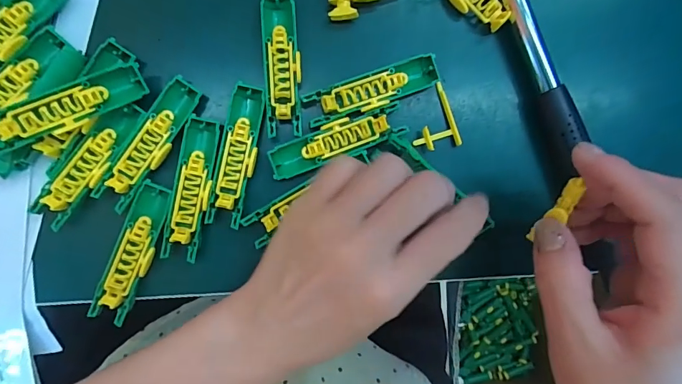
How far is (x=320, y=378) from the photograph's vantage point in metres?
0.294

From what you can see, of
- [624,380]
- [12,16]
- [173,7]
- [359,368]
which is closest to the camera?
[624,380]

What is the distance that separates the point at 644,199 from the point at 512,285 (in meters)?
0.829

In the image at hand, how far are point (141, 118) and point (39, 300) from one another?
0.393 ft

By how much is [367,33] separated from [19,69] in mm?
185

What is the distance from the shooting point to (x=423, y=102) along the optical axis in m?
0.241

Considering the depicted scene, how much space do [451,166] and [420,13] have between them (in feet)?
0.302

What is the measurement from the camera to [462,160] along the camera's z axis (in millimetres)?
246

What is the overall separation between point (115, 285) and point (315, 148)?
5.13 inches

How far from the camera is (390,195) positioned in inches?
6.88

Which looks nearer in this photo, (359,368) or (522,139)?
(522,139)

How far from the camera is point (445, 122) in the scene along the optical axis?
0.241 metres

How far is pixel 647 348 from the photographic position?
164mm

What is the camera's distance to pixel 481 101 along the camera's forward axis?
244 mm

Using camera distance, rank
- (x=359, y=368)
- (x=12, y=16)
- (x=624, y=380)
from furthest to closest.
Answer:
1. (x=359, y=368)
2. (x=12, y=16)
3. (x=624, y=380)

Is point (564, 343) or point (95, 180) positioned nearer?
point (564, 343)

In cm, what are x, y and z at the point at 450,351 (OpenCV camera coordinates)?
(14.0, 20.5, 52.6)

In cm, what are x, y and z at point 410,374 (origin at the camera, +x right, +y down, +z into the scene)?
(5.7, 14.9, 33.5)

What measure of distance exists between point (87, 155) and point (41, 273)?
7.5cm

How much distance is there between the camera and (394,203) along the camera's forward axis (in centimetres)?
17.4

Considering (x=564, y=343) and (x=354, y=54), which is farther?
(x=354, y=54)

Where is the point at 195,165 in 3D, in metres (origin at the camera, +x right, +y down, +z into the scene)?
(-0.078, -0.014, 0.221)

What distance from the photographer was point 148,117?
0.220m
